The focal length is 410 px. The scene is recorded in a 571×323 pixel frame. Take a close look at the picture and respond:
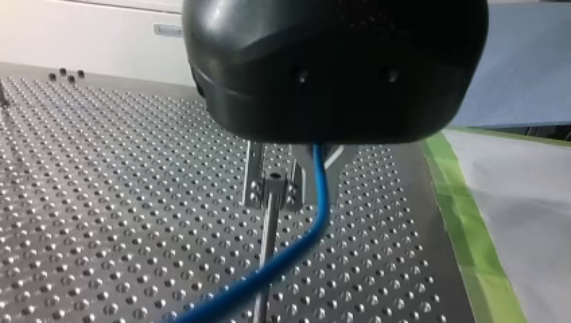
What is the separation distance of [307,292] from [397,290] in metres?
0.07

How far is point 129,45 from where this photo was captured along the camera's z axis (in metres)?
1.09

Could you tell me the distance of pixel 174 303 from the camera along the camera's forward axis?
285 mm

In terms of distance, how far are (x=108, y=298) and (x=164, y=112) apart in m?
0.34

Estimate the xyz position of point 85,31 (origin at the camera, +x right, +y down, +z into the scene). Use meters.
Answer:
(-0.539, -0.376, 1.082)

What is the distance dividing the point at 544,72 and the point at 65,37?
1.13m

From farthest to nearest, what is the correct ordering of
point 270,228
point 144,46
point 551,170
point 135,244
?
point 144,46, point 551,170, point 135,244, point 270,228

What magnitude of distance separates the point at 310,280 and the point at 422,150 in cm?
30.9

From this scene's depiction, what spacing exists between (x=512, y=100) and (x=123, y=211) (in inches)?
25.72

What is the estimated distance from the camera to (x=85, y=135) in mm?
485

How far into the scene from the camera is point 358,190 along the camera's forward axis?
445 mm

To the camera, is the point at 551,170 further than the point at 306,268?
Yes

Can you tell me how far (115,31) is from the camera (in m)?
1.08

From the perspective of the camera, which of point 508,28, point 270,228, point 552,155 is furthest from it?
point 508,28

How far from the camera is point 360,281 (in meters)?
0.32

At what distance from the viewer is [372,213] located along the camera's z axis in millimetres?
409

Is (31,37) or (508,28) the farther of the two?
(31,37)

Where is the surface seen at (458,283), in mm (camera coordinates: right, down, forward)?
(137, 89, 334)

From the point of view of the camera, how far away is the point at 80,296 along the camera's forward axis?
281mm

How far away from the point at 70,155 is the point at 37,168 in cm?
3.8

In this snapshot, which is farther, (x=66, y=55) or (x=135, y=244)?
(x=66, y=55)

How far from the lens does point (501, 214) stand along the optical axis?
43.8cm

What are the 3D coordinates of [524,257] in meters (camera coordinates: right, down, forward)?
(0.217, 0.077, 0.380)
